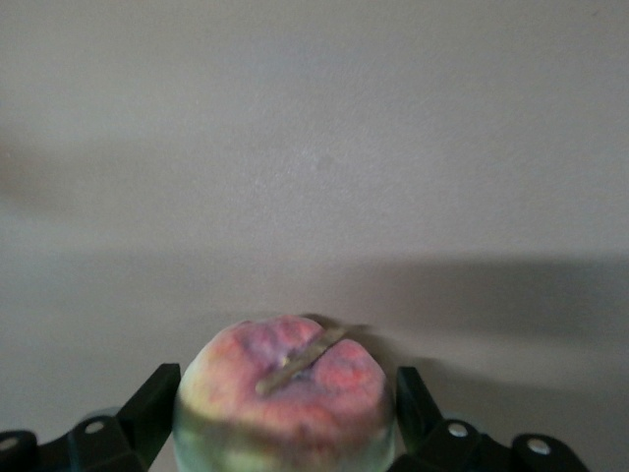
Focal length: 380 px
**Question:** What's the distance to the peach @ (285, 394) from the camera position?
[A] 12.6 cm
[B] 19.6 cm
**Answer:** A

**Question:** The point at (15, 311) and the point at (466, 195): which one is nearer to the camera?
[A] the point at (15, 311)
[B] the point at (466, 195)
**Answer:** B

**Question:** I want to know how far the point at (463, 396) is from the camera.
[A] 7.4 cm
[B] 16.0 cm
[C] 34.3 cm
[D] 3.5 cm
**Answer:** B

